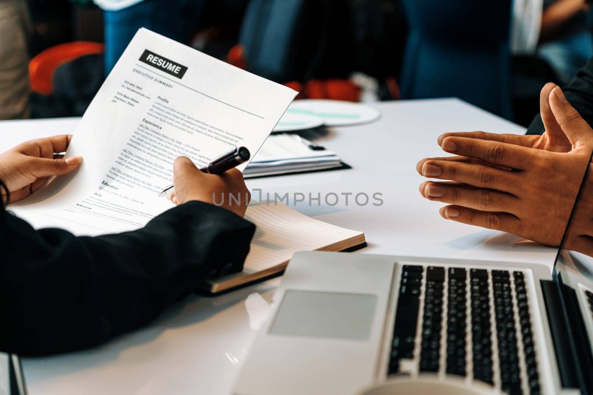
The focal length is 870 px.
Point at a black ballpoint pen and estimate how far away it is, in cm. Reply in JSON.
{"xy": [220, 164], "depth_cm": 92.8}
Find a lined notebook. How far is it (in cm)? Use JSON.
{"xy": [283, 242], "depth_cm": 93.0}
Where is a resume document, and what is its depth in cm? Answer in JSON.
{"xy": [152, 135], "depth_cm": 101.3}
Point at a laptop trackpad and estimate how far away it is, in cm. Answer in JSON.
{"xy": [325, 315], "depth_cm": 77.0}
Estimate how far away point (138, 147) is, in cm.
101.8
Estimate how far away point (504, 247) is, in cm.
96.4
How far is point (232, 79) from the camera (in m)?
1.001
